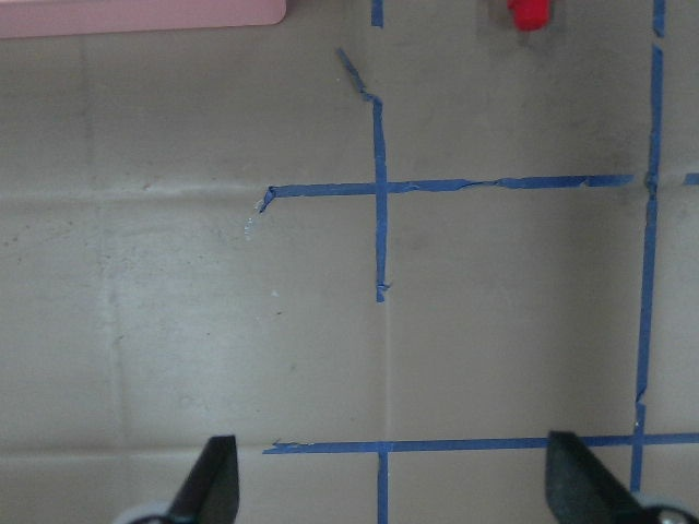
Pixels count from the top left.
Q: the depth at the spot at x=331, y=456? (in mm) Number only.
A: 481
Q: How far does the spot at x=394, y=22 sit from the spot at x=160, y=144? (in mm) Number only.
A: 228
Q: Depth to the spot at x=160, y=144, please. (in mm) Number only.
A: 444
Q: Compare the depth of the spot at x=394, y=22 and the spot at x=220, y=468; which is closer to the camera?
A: spot at x=220, y=468
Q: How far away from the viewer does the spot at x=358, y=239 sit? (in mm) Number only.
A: 454
